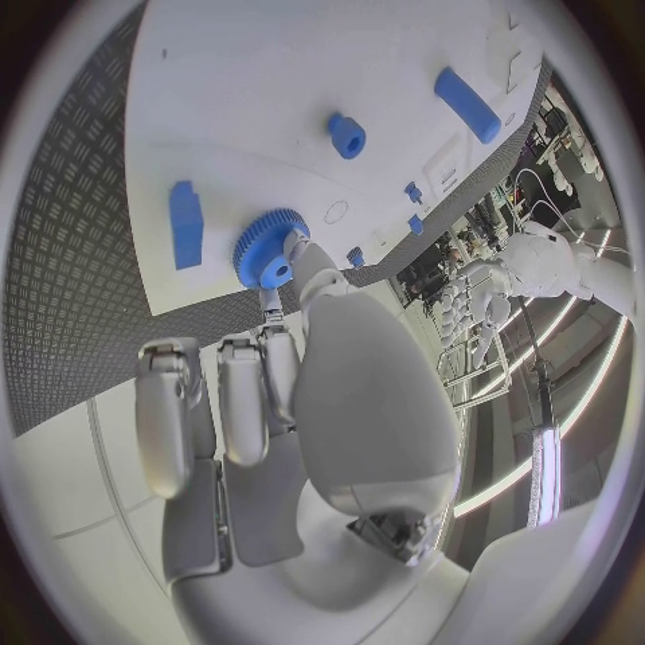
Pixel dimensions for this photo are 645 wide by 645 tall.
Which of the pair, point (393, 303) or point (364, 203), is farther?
point (393, 303)

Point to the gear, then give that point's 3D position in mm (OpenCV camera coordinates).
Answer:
(265,250), at (-34, -38, 114)

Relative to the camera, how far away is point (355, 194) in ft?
0.444

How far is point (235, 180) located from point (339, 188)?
0.076 m

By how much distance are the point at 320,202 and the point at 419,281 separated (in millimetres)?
2042

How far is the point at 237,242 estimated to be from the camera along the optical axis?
11.1 centimetres

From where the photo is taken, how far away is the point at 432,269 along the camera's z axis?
1.691 meters

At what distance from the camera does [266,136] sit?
2.47 inches

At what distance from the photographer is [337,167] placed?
10.0 centimetres

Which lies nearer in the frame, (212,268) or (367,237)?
(212,268)

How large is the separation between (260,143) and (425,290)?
6.848 feet

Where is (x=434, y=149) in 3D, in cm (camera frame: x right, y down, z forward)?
(11.1, -13.2, 12.2)

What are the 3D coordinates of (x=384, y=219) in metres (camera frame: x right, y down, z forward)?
(0.087, -0.106, 0.212)

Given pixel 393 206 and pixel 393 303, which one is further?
pixel 393 303

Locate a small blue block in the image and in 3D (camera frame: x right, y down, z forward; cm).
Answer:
[186,223], at (-4.7, -2.8, 5.1)

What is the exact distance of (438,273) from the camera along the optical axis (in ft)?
5.416

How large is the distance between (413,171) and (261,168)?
0.151 metres

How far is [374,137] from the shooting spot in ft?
0.292

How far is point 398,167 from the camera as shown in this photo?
127 mm
